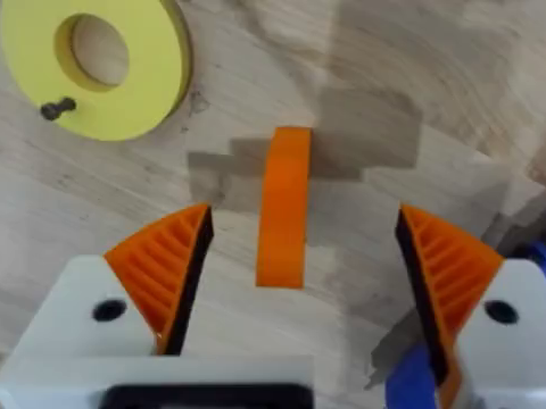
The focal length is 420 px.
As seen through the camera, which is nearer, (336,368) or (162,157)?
(162,157)

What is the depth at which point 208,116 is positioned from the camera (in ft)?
0.768

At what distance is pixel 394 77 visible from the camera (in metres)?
0.214

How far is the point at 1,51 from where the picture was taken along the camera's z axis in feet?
0.749

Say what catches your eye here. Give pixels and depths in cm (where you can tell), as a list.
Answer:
- dark screw (55, 110): 20.9 cm
- yellow ring (96, 51)

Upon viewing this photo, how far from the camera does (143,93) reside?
0.215 meters

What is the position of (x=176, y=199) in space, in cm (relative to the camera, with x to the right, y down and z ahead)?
(-5.9, -0.3, 26.1)

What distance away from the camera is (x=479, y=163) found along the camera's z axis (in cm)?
23.2

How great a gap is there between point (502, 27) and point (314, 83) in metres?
0.096

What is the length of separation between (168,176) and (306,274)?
0.360 feet

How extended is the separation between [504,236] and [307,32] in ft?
0.564

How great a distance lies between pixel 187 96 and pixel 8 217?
0.151 m

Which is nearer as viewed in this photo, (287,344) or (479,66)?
(479,66)

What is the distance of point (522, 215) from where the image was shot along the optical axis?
24.5 centimetres

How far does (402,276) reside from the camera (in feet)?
0.898

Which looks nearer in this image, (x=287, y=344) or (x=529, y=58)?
(x=529, y=58)

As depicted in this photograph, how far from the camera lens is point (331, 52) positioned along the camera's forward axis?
212 millimetres

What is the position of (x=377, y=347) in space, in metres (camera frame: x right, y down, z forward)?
(0.077, 0.106, 0.306)
